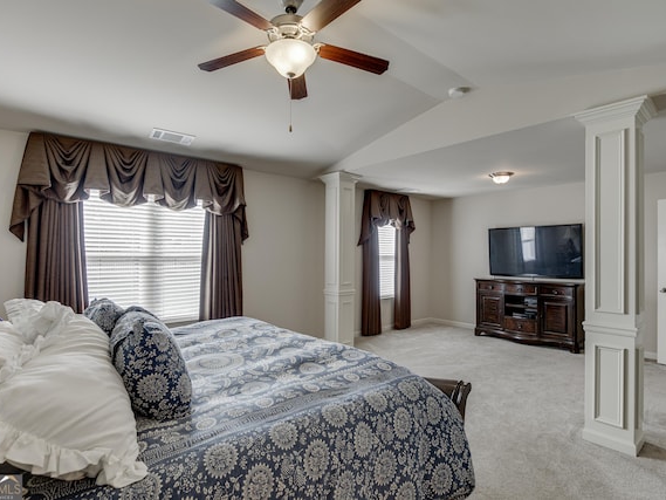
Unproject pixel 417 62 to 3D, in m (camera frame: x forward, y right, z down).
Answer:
(2.77, 0.63, -1.40)

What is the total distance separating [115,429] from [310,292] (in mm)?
4095

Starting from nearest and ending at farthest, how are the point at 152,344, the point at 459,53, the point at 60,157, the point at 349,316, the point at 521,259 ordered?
1. the point at 152,344
2. the point at 459,53
3. the point at 60,157
4. the point at 349,316
5. the point at 521,259

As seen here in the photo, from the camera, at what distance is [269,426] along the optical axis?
125cm

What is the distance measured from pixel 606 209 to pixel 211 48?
287cm

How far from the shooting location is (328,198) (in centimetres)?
477

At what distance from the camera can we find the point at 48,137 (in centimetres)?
309

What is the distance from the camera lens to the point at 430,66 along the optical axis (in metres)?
2.82

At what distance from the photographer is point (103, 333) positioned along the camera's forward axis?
146 centimetres

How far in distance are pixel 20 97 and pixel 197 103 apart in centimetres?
122

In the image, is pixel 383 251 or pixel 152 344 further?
pixel 383 251

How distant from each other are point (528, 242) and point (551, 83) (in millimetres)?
3267

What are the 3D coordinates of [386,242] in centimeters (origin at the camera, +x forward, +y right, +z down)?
(623, 90, -12)

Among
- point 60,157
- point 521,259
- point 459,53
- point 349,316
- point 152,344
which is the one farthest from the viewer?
point 521,259

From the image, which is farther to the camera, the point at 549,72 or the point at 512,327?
the point at 512,327

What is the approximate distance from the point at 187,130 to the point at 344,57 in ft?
6.48

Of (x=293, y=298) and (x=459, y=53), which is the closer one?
(x=459, y=53)

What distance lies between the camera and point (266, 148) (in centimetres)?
391

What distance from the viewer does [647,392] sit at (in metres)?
3.50

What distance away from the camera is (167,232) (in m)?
3.93

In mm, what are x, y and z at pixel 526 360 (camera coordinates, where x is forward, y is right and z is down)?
(4520, 2332, 1332)

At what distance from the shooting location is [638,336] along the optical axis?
2.46 meters

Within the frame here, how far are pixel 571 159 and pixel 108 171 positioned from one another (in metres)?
4.69
